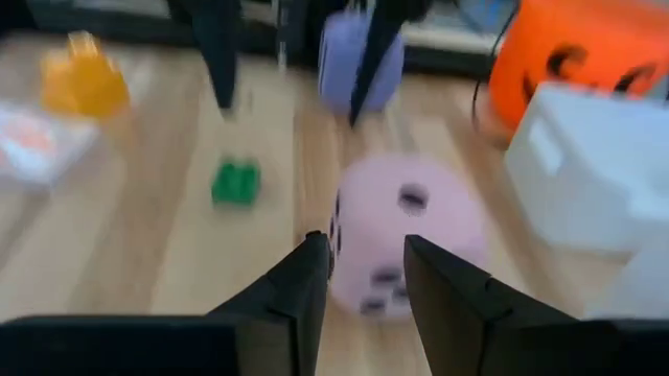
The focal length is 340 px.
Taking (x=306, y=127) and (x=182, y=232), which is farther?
(x=306, y=127)

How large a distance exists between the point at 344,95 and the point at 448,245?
230 mm

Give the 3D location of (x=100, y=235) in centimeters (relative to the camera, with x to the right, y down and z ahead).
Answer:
(-16.7, 3.3, 24.2)

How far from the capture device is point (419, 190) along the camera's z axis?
0.203m

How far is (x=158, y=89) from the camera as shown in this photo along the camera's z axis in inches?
14.82

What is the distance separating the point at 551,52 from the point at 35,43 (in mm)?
579

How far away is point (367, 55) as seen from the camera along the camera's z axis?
0.595 feet

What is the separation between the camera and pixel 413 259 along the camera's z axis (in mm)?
95

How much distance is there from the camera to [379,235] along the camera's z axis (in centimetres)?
17.8

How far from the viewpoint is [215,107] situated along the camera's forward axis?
1.214 ft

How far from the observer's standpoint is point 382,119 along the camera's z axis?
1.320 feet

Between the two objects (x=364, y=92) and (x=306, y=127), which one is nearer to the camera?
(x=364, y=92)

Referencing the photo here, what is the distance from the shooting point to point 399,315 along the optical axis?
222 mm

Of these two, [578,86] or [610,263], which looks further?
[578,86]

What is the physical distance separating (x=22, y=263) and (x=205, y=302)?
121 mm

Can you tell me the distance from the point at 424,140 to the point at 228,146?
0.213m

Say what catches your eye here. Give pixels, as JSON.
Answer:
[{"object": "die", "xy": [408, 230]}]

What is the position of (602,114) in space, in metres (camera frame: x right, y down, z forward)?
(0.258, -0.072, 0.325)
